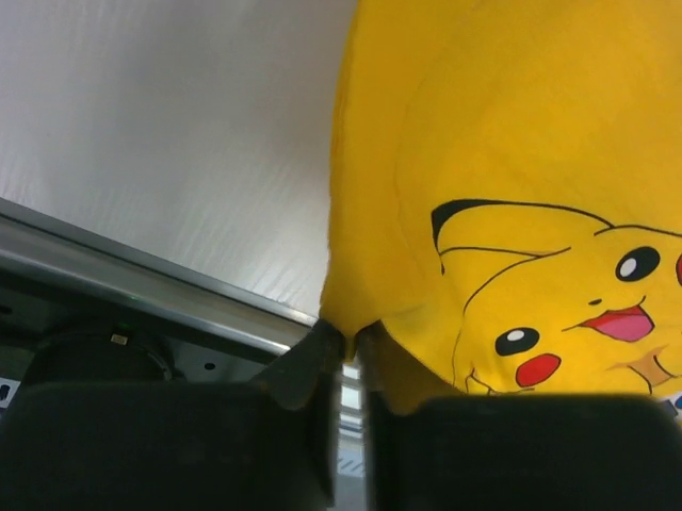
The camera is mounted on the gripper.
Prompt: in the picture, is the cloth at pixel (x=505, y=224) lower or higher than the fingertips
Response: higher

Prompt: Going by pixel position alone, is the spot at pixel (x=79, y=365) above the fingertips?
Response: no

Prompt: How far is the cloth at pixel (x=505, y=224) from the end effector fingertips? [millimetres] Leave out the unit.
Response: 98

